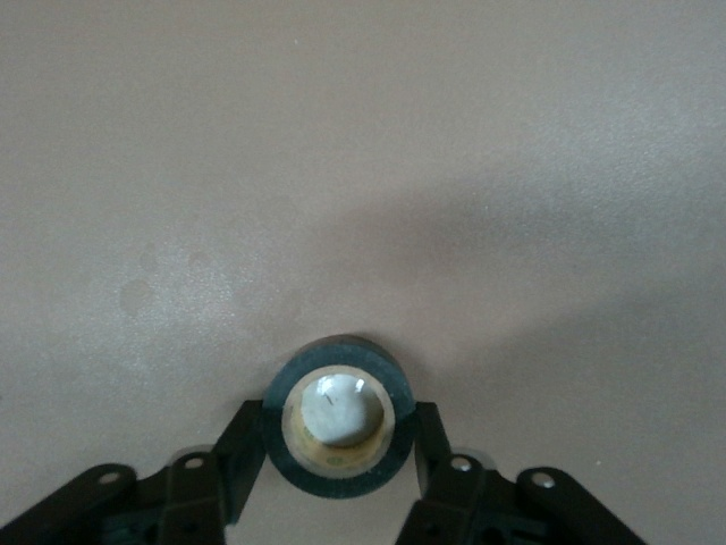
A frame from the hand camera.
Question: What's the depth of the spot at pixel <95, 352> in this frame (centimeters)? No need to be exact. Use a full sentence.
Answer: The distance from the camera to the spot at pixel <95, 352> is 17 centimeters.

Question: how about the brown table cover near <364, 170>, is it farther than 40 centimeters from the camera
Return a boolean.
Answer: false

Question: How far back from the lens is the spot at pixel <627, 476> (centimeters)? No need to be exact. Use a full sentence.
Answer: Looking through the camera, the spot at pixel <627, 476> is about 16 centimeters away.

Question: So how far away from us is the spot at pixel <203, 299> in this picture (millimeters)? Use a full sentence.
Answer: The spot at pixel <203, 299> is at a depth of 166 millimeters.

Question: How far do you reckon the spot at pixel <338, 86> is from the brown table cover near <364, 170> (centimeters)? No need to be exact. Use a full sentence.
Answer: A string stretched from the spot at pixel <338, 86> to the brown table cover near <364, 170> would measure 3 centimeters.

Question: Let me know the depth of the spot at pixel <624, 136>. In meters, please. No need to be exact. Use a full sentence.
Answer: The spot at pixel <624, 136> is at a depth of 0.16 meters.

